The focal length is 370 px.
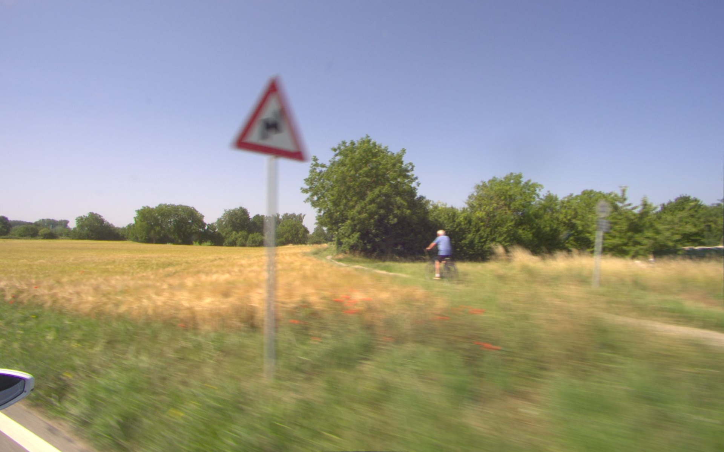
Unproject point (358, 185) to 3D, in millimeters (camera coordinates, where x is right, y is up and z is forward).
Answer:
(-377, 3868, 31549)

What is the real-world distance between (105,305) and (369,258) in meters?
24.0

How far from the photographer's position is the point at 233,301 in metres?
5.56

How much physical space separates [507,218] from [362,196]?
56.3 feet

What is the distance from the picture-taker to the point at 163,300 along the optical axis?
20.6 ft

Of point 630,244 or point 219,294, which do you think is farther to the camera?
point 630,244

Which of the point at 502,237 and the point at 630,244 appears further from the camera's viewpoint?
the point at 502,237

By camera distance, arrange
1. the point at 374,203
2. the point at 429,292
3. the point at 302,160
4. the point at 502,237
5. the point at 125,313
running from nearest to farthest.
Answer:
the point at 302,160 < the point at 429,292 < the point at 125,313 < the point at 374,203 < the point at 502,237

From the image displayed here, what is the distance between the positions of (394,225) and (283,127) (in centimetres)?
3105

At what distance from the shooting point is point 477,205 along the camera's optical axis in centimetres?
3898

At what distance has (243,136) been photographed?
3156 mm

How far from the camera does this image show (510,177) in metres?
44.0

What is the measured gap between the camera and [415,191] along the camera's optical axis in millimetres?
33070

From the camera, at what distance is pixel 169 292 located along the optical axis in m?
6.72

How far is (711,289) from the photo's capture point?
40.9ft

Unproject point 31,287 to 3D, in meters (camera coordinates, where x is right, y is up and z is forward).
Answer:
(-8.02, -1.27, 8.95)

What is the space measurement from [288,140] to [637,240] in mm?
20974

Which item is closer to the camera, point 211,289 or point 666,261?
point 211,289

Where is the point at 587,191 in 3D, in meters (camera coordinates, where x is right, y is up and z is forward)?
(30.38, 5.37, 50.01)

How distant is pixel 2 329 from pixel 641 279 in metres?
16.5

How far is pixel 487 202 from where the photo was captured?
3800cm

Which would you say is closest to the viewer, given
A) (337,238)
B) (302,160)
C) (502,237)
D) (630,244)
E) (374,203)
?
(302,160)

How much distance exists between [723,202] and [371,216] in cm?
2813
